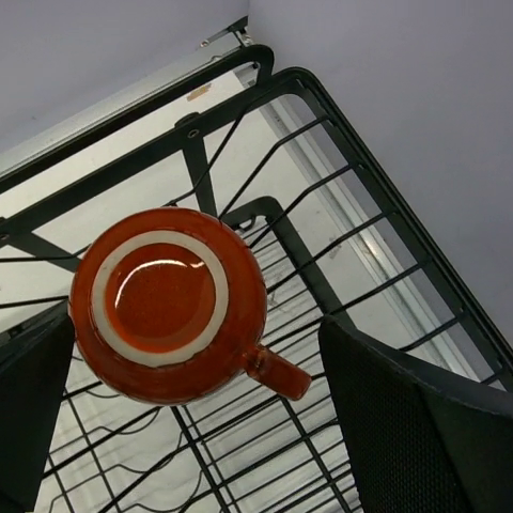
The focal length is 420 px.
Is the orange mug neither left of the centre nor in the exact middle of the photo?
No.
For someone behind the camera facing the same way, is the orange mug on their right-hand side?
No.
